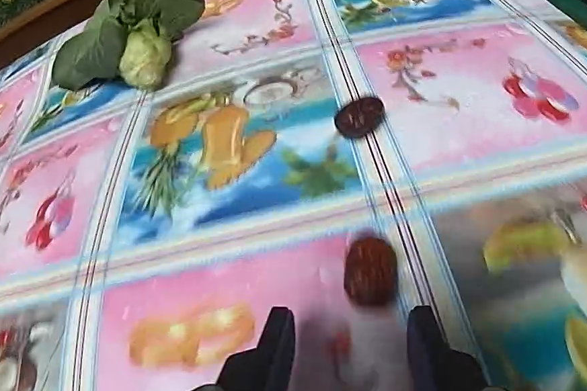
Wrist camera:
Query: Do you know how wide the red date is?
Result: 1.8 cm.
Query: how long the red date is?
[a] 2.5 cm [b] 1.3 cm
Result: a
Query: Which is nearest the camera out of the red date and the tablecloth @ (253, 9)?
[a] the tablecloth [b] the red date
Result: b
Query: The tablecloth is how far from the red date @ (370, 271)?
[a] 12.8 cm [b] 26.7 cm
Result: b
